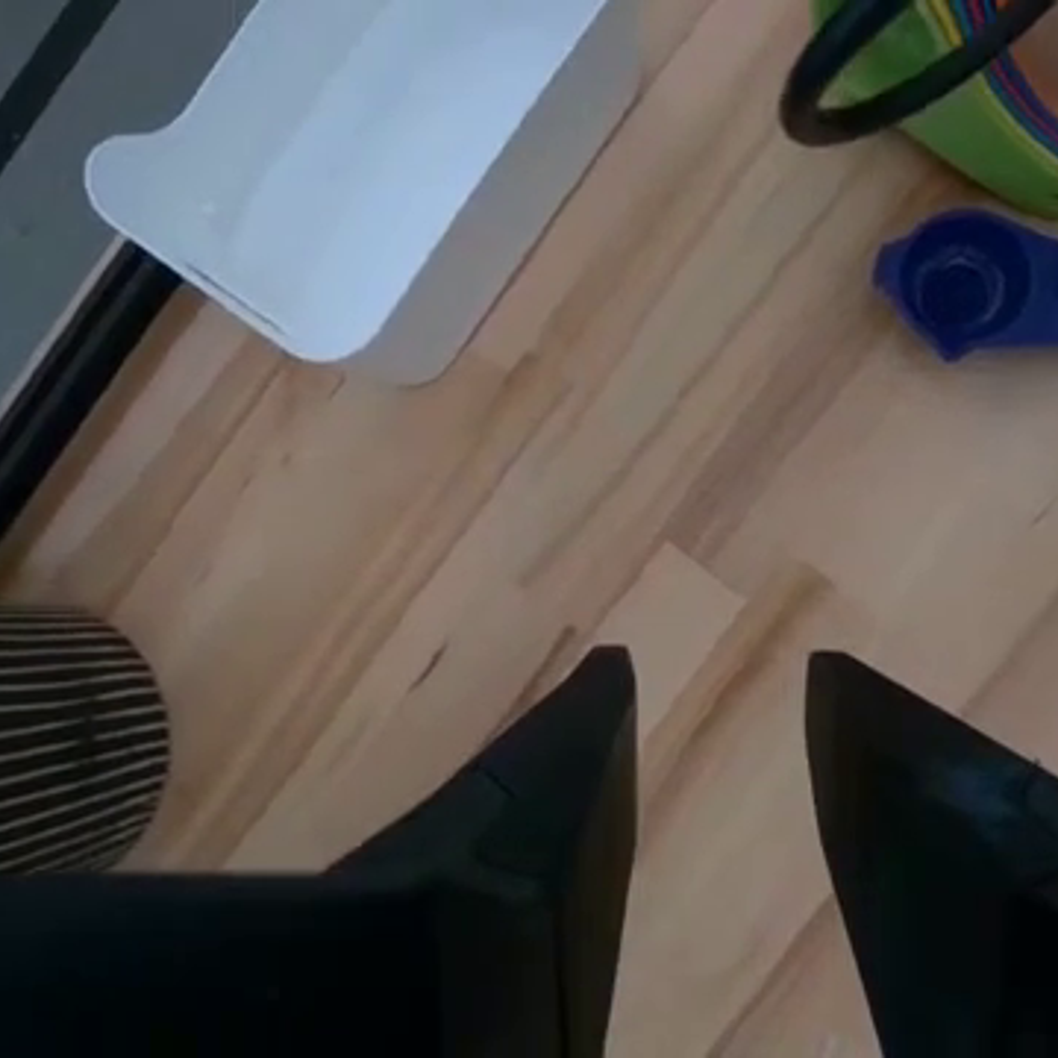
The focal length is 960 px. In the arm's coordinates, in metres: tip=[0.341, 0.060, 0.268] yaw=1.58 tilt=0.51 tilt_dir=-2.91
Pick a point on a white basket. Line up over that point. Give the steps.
White basket: at (354, 180)
Where the gripper would land: (764, 687)
Gap right in the picture ≈ -0.175 m
Gap up in the picture ≈ 0.223 m
Picture right, in the arm's axes = (cos(yaw), sin(yaw)) = (cos(1.58), sin(1.58)) = (-0.009, 1.000)
Picture up, in the arm's axes = (-sin(yaw), cos(yaw)) = (-1.000, -0.009)
Move = gap right × picture right + gap up × picture up = -0.175 × (-0.009, 1.000) + 0.223 × (-1.000, -0.009) = (-0.221, -0.177) m
Target = tip + move = (0.341, 0.060) + (-0.221, -0.177) = (0.120, -0.117) m
Distance to move = √((-0.221)² + (-0.177)²) = 0.283 m
Lined up before the move (within 0.02 m)? 0.283 ≥ 0.02, so no
